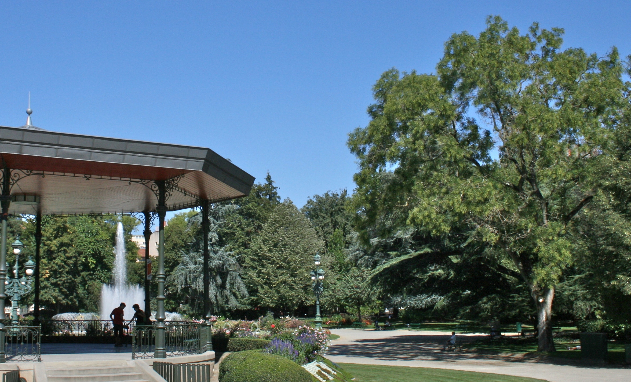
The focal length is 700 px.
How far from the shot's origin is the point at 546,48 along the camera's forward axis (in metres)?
29.4

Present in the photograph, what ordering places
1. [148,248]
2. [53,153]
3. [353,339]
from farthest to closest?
1. [353,339]
2. [148,248]
3. [53,153]

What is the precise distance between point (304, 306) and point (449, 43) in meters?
41.2

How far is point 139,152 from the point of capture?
15.8 meters

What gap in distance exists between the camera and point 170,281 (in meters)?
53.2

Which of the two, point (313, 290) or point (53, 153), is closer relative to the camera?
point (53, 153)

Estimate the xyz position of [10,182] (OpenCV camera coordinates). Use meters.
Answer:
(-7.30, -0.20, 16.18)

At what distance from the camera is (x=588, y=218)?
990 inches

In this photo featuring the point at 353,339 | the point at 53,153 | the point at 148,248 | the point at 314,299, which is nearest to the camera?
the point at 53,153

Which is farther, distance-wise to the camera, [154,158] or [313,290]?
[313,290]

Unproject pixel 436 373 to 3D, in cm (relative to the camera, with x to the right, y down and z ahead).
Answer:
(369, 560, 2200)

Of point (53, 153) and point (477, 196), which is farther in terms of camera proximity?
point (477, 196)

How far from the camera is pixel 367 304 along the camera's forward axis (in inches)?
2469

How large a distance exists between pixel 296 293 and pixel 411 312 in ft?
33.2

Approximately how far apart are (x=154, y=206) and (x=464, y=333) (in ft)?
96.0

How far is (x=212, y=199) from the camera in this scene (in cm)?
2227

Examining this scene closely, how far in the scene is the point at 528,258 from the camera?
29.7m

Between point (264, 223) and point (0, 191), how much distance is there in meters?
45.7

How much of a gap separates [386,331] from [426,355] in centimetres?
1974

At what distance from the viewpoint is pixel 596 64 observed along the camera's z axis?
30.4 metres

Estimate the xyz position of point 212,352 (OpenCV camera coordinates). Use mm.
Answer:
(-2769, 4334, 18660)

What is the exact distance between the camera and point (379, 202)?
29249 mm

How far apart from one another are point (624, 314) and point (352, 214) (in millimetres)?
11461
